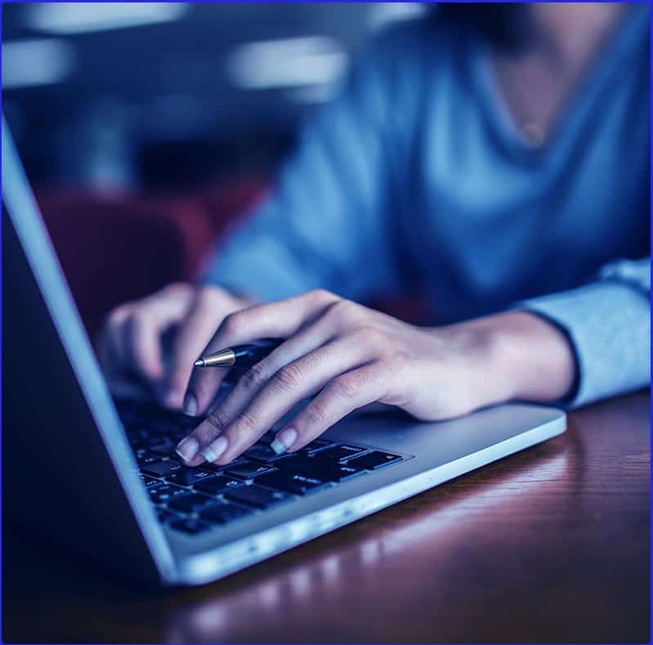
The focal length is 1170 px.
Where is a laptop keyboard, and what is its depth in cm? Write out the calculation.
Location: (235, 478)
Opposite edges: (140, 468), (404, 459)
Apparent size = √((404 − 140)² + (468 − 459)²) = 264 px
Real size ≈ 12.1 cm
Depth = focal length × real size ÷ apparent size = 1170 × 12.1 ÷ 264 = 53.6 cm
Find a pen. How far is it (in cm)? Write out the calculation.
Location: (239, 354)
Opposite edges: (194, 365), (284, 339)
Apparent size = √((284 − 194)² + (365 − 339)²) = 94 px
Real size ≈ 4.9 cm
Depth = focal length × real size ÷ apparent size = 1170 × 4.9 ÷ 94 = 61.0 cm
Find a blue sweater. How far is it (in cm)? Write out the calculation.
Location: (470, 199)
Opposite edges: (280, 183), (646, 216)
Apparent size = √((646 − 280)² + (216 − 183)²) = 367 px
Real size ≈ 32.8 cm
Depth = focal length × real size ÷ apparent size = 1170 × 32.8 ÷ 367 = 104.6 cm
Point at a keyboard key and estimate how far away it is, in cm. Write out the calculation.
Location: (319, 468)
Opposite edges: (279, 461), (362, 472)
Apparent size = √((362 − 279)² + (472 − 461)²) = 84 px
Real size ≈ 3.8 cm
Depth = focal length × real size ÷ apparent size = 1170 × 3.8 ÷ 84 = 52.9 cm
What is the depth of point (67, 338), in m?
0.428
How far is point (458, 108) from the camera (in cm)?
107.0
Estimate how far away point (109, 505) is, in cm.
44.8
